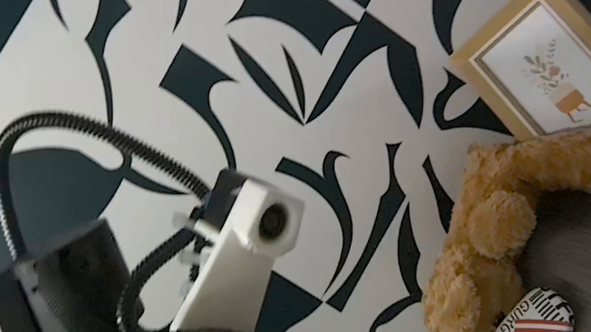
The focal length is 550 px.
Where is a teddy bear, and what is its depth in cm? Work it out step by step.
Pixel: (572, 160)
Endpoints: (424, 305), (583, 130)
Size in pixels = sqrt((583 - 424)^2 + (305 - 130)^2) = 236 px
True size: about 24.2 cm
Distance = focal length * true size / size in pixels = 550 * 24.2 / 236 = 56.4 cm
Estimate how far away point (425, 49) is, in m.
0.731
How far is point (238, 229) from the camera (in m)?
0.280
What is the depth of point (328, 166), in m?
0.697
